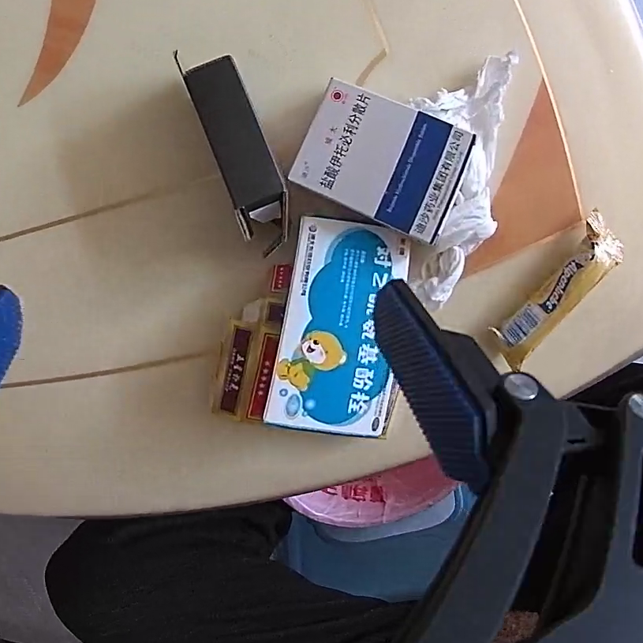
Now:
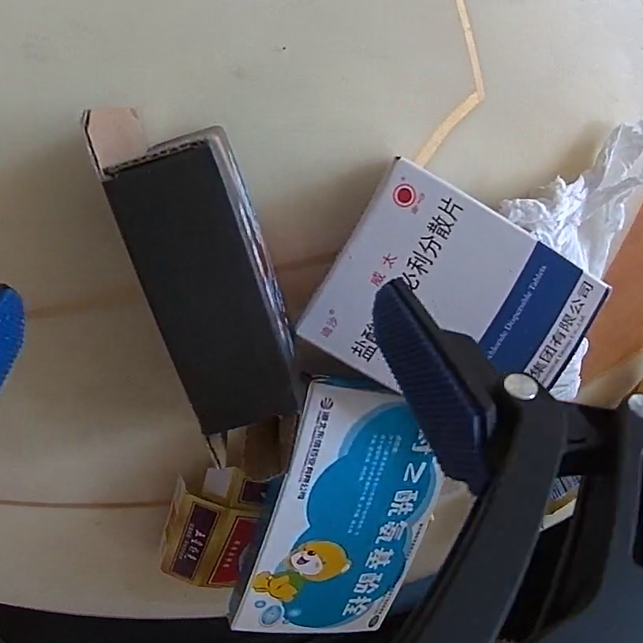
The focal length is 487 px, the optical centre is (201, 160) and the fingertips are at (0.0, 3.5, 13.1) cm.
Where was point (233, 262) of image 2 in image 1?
[247, 113]
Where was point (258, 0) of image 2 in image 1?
[257, 13]
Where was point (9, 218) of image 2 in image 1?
[120, 141]
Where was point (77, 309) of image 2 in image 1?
[159, 195]
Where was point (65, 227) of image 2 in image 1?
[155, 141]
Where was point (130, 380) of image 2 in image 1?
[194, 239]
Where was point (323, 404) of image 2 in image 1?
[310, 228]
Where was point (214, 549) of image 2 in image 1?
[250, 372]
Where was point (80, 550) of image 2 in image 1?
[151, 414]
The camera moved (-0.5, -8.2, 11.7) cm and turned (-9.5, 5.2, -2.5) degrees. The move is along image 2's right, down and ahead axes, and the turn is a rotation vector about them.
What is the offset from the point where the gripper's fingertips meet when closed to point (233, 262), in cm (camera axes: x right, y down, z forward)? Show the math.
In image 1: (247, 113)
Lens distortion: small
Without the rotation = (247, 113) rotated by (9.5, -5.2, 2.5) degrees = (207, 31)
Disparity in y = 31 - 262 = -231 px
Pixels from centre = 31 - 160 = -129 px
Depth = (focal length · move down - pixels from centre · move ahead) / disparity = (487 · (-8.2) - (-129) · 11.7) / (-231) = (-3993.4 - (-1509.3)) / (-231) = -2484.1 / (-231) = 10.8 cm
Right of the camera = (x - centre x) · depth / focal length = (233 - 201) · 10.8 / 487 = 0.7 cm
Down from the camera = (y - centre y) · depth / focal length = (262 - 160) · 10.8 / 487 = 2.3 cm
From the fingertips = (right, down, depth) - fingertips = (0.7, 2.3, 10.8) - (0.0, 3.5, 13.1) = (0.7, -1.2, -2.3) cm
Between the fingers? maybe
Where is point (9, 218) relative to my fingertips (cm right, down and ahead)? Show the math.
In image 1: (120, 141)
Lens distortion: small
Without the rotation = (120, 141) rotated by (9.5, -5.2, 2.5) degrees = (74, 53)
Disparity in y = 53 - 218 = -165 px
Pixels from centre = 53 - 160 = -107 px
Depth = (focal length · move down - pixels from centre · move ahead) / disparity = (487 · (-8.2) - (-107) · 11.7) / (-165) = (-3993.4 - (-1251.9)) / (-165) = -2741.5 / (-165) = 16.6 cm
Right of the camera ≈ -7.0 cm
Down from the camera ≈ 2.1 cm
From the fingertips = (right, down, depth) - fingertips = (-7.0, 2.1, 16.6) - (0.0, 3.5, 13.1) = (-7.0, -1.4, 3.5) cm
Between the fingers? no
